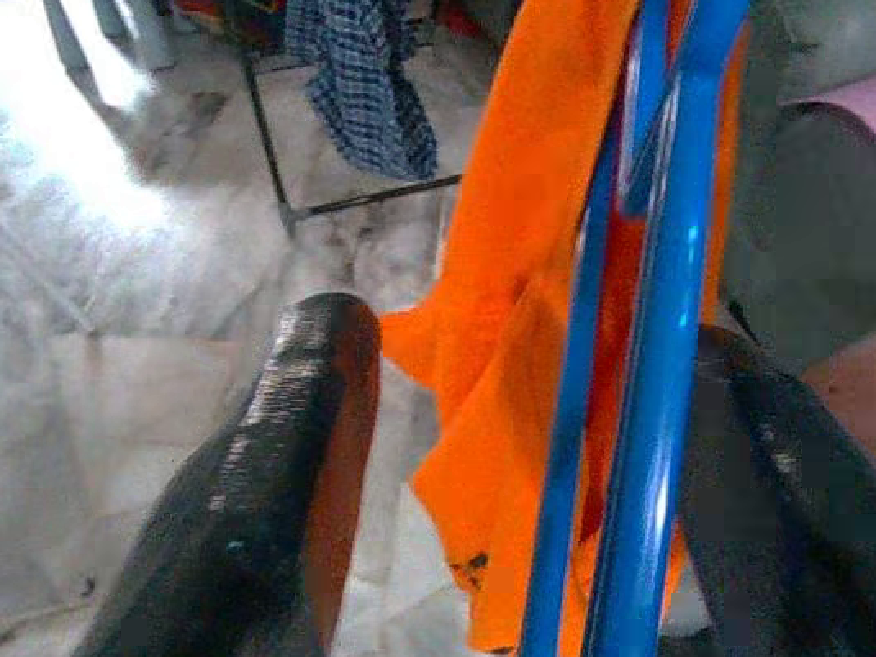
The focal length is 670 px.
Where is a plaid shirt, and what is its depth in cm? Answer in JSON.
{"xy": [357, 33], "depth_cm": 72.0}
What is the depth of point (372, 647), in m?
0.799
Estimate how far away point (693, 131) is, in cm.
8.3
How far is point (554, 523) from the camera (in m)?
0.127
